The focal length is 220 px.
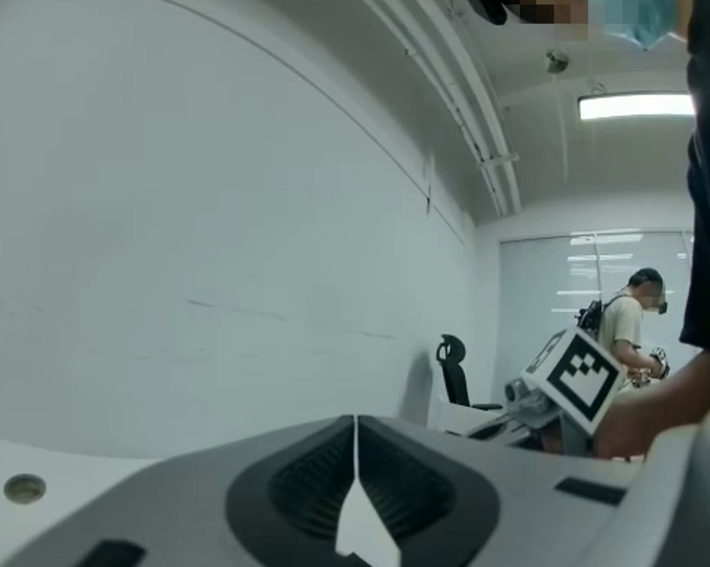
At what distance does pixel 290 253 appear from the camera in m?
0.80

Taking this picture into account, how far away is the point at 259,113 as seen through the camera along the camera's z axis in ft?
2.38

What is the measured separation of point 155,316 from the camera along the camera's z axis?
0.48 meters

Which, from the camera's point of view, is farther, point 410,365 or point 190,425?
point 410,365

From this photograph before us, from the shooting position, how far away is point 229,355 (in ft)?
2.00

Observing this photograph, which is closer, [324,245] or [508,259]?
[324,245]

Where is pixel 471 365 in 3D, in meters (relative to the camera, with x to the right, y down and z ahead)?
(1.347, 0.933, 2.288)

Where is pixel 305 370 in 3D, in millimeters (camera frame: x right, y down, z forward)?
(-190, 327, 796)

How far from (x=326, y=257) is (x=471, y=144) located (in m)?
1.76

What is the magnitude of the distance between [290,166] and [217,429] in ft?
3.14

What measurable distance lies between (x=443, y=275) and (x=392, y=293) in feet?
2.55

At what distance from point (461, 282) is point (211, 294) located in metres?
2.16

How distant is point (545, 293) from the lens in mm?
1993

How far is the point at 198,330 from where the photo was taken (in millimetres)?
555

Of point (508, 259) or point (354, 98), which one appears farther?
point (508, 259)

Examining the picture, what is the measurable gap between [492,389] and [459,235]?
5.726ft

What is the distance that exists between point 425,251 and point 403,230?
0.31 m

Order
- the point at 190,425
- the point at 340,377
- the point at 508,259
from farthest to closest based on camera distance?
the point at 508,259 → the point at 340,377 → the point at 190,425

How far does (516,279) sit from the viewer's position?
2.24 m

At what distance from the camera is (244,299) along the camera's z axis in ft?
2.18

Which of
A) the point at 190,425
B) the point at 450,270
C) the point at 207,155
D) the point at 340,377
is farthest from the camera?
the point at 450,270

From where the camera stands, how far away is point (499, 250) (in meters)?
2.45

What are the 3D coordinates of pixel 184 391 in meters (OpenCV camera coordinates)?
(-0.481, 0.291, 0.498)
